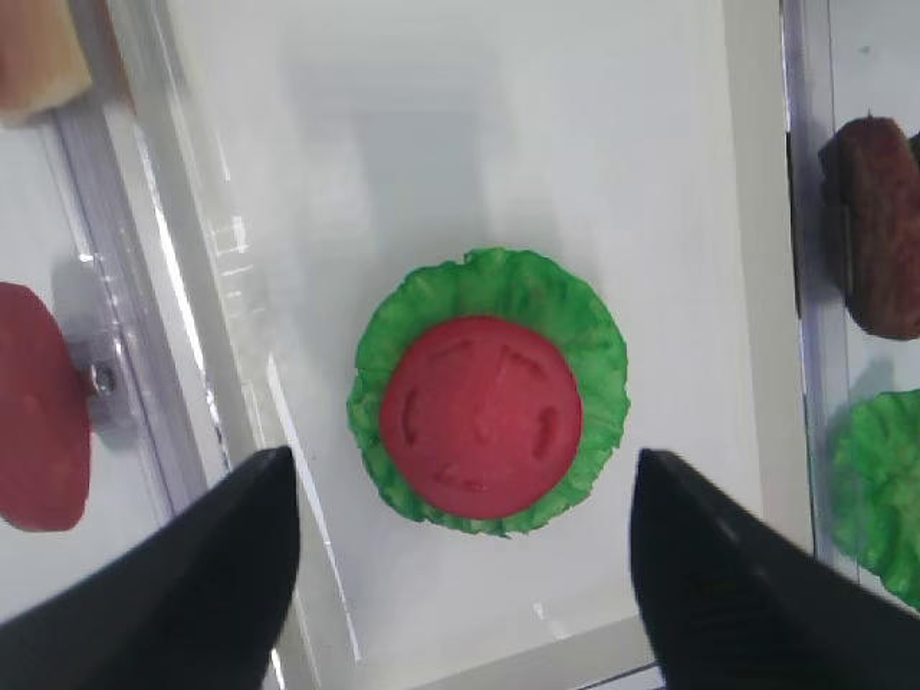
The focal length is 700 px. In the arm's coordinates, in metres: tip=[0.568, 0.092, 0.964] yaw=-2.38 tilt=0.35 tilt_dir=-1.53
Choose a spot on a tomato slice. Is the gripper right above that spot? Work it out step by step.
Tomato slice: pixel (480, 413)
Spot straight below the gripper: (364, 341)
Offset right in the picture ≈ 0.045 m
Offset up in the picture ≈ -0.031 m
Picture right, in the arm's axes = (cos(yaw), sin(yaw)) = (cos(-2.38), sin(-2.38)) = (-0.724, -0.690)
Picture up, in the arm's axes = (-sin(yaw), cos(yaw)) = (0.690, -0.724)
Move = offset right · picture right + offset up · picture up = 0.045 · (-0.724, -0.690) + (-0.031) · (0.690, -0.724) = (-0.054, -0.009) m
Target = tip + move = (0.568, 0.092) + (-0.054, -0.009) = (0.514, 0.083) m
Length of the move = √((-0.054)² + (-0.009)²) = 0.055 m
Lined up (within 0.02 m)? 0.055 ≥ 0.02, so no
